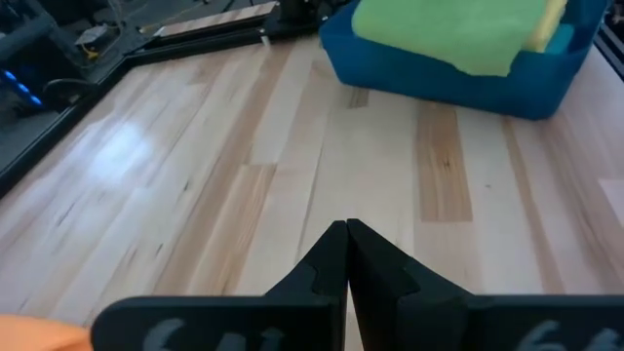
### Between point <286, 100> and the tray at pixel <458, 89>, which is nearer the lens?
tray at pixel <458, 89>

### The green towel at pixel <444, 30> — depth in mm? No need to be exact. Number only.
264

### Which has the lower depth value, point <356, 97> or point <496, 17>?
point <496, 17>

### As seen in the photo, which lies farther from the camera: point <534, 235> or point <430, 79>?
point <430, 79>

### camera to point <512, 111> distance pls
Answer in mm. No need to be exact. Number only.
286

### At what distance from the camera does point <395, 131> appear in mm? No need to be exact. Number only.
321

